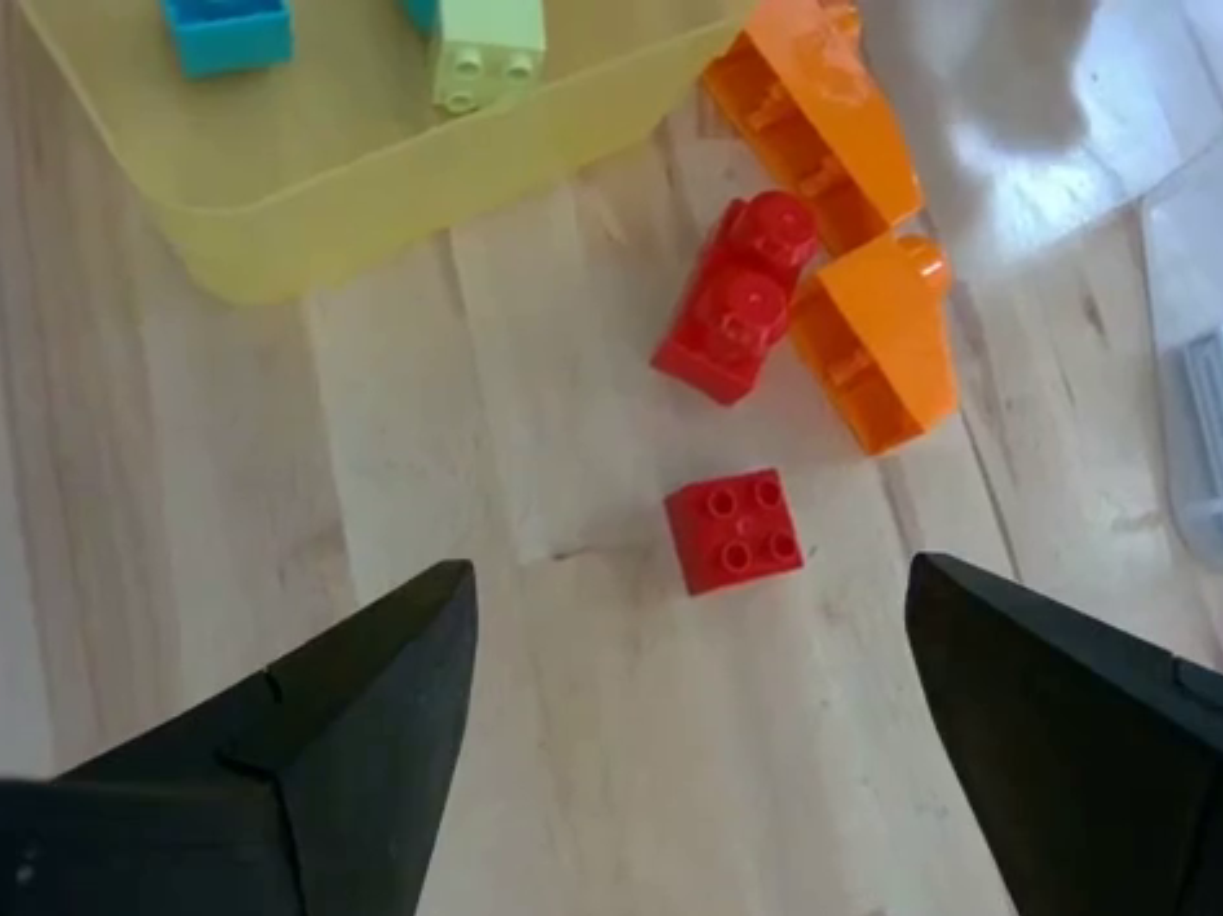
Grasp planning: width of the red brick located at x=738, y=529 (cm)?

3.5 cm.

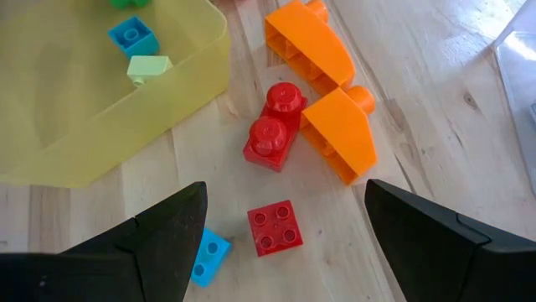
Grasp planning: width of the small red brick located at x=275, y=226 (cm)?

3.1 cm.

